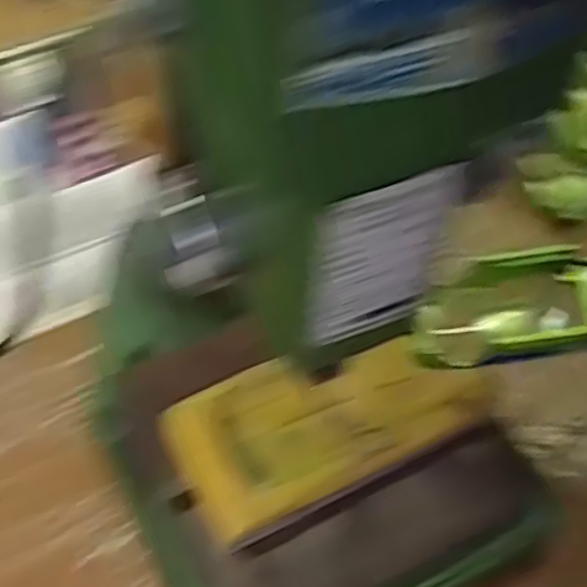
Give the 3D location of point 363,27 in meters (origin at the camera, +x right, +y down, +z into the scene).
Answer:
(0.013, -0.048, 0.148)

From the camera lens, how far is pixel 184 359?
415mm

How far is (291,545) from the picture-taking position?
0.368 m

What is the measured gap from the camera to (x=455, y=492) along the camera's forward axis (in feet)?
1.250

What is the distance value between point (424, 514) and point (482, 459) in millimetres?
45

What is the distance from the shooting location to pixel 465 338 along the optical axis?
0.398 meters

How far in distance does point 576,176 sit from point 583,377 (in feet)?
0.552

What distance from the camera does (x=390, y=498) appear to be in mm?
380

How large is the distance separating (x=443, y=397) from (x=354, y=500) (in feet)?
0.239

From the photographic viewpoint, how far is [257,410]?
38.3cm

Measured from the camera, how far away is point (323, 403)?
38.8 centimetres

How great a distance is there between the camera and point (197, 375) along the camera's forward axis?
41.1 cm

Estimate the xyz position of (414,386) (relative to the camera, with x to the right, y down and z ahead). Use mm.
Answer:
(65, 51, 390)

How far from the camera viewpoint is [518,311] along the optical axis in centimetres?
39.3

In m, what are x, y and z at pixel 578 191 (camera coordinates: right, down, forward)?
(0.213, -0.072, 0.564)
